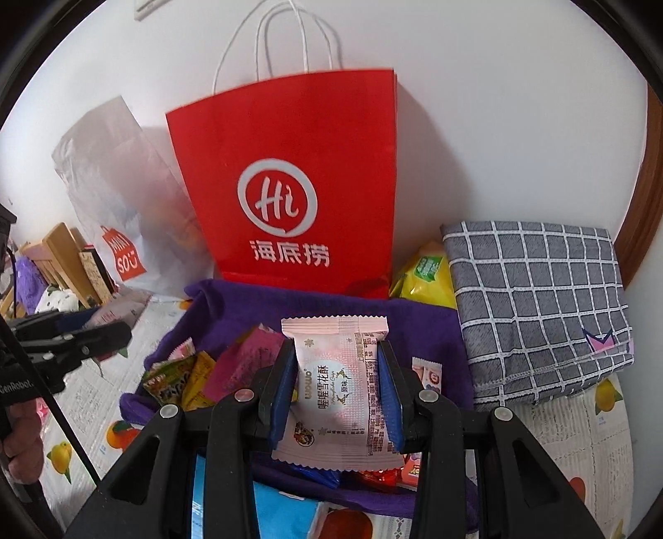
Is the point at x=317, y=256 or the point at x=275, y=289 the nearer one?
The point at x=317, y=256.
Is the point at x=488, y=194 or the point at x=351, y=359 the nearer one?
The point at x=351, y=359.
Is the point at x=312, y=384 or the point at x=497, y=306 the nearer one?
The point at x=312, y=384.
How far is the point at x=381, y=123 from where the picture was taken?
0.171 m.
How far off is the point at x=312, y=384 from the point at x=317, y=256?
0.183 m.
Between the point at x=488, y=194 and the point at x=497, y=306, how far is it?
0.154 m.
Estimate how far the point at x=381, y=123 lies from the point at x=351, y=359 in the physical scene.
0.173 m.
